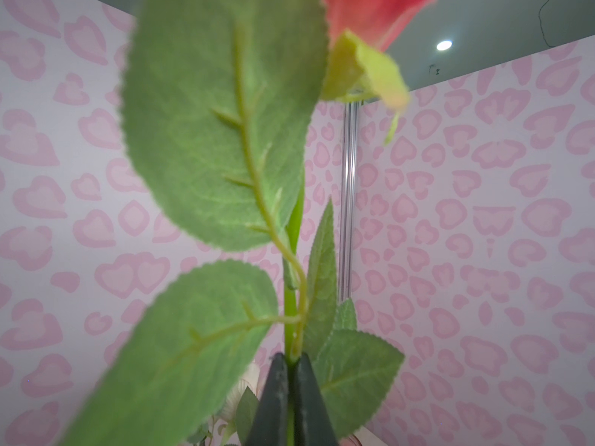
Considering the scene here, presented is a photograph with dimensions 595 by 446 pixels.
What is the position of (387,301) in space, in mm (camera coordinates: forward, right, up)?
(771, 270, -221)

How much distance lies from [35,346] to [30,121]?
0.323m

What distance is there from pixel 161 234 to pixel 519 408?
830 mm

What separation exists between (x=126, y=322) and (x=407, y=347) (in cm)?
70.5

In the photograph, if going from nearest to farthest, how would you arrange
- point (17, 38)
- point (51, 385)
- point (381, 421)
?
point (17, 38) → point (51, 385) → point (381, 421)

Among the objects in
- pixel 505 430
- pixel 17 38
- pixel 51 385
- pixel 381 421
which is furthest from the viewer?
pixel 381 421

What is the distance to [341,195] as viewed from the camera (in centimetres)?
83.7

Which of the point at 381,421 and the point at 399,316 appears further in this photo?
the point at 381,421

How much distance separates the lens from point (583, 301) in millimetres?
493

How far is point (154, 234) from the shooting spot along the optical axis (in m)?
0.488

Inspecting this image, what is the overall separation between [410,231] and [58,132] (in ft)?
2.572

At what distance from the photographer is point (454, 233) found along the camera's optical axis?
25.28 inches

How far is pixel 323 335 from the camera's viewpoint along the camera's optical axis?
93mm

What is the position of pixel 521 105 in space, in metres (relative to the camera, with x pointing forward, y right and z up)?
(0.547, 0.470, 0.231)

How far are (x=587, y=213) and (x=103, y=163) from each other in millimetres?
878

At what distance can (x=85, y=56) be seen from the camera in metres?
0.404

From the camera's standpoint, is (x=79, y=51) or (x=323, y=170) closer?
(x=79, y=51)

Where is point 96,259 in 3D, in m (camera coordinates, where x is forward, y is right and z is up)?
(0.428, -0.349, -0.060)

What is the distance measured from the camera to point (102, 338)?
0.436 meters

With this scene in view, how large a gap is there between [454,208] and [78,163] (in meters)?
0.788

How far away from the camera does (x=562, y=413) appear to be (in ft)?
1.693

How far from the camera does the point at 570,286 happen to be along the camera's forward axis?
504mm

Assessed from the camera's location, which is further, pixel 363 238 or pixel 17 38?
pixel 363 238
